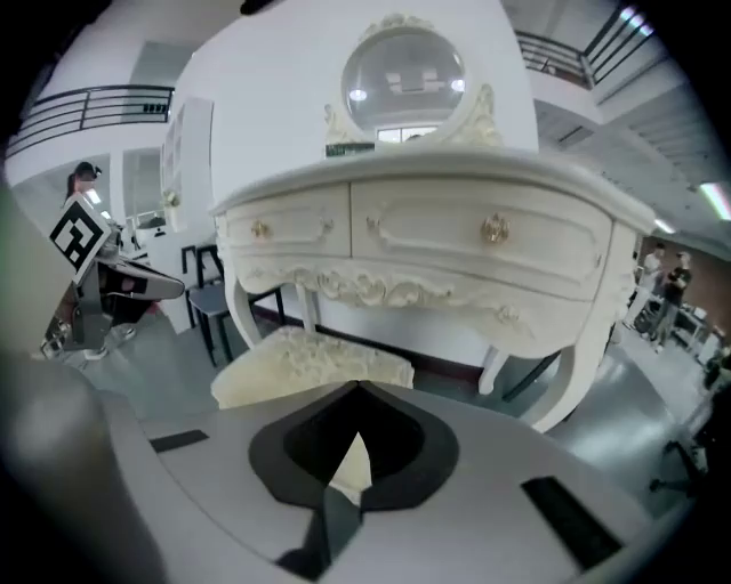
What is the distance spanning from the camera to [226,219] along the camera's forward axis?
353 millimetres

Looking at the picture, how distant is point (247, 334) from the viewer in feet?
1.76

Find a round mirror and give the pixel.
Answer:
[401, 81]

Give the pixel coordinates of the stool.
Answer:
(307, 357)

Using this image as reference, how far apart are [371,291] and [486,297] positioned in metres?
0.17

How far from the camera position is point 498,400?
557 millimetres

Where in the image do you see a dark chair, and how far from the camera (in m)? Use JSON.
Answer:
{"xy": [211, 300], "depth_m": 0.566}

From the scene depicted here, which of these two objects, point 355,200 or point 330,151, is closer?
point 355,200

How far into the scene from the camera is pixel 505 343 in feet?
0.63

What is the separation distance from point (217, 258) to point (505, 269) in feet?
3.94

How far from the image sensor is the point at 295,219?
28.6 centimetres

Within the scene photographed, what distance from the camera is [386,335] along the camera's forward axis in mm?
788

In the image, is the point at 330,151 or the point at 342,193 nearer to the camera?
the point at 342,193

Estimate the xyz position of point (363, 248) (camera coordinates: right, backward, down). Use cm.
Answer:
(-0.3, -26.2, -7.2)

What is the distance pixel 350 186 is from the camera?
237mm

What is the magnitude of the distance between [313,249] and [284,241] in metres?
0.07

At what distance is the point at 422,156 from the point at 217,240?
1.877 feet

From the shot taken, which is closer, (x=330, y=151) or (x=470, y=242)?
(x=470, y=242)

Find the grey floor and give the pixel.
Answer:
[161, 343]

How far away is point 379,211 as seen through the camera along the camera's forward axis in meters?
0.23

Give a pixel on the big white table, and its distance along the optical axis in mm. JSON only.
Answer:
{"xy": [456, 245], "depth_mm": 195}

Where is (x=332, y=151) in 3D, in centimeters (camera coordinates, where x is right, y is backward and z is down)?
(-10.2, -44.0, -44.5)
